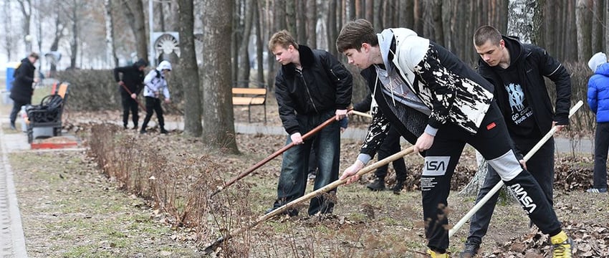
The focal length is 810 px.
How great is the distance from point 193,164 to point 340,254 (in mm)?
2716

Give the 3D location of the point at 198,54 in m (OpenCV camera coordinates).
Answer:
(-8.43, -5.92, 64.25)

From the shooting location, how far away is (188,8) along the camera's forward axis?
1650 cm

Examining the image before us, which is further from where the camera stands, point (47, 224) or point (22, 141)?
point (22, 141)

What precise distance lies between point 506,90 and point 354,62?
1349mm

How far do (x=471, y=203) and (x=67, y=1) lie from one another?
65.3 meters

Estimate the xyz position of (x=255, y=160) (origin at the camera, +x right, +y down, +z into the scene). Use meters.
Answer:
(-0.78, 0.51, 12.76)

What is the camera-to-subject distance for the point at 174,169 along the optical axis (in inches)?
300

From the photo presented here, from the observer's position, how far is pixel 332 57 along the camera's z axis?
7160mm

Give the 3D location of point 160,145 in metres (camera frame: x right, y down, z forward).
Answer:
(-2.65, 0.31, 14.77)

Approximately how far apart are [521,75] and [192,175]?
3140 mm

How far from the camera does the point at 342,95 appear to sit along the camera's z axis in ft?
23.4

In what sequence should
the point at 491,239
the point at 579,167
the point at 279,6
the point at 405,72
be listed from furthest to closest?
the point at 279,6 → the point at 579,167 → the point at 491,239 → the point at 405,72

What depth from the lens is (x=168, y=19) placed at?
164 ft

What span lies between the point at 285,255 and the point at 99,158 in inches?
280

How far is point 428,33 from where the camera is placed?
96.1 ft

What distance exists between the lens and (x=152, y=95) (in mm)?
17656

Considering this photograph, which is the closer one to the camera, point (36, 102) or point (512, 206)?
point (512, 206)

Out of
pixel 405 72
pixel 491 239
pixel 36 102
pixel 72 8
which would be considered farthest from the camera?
pixel 72 8

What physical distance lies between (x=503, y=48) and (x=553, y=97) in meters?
9.81

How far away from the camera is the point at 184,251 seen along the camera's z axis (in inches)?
241

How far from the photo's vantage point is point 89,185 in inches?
406

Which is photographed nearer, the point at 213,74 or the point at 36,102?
the point at 213,74
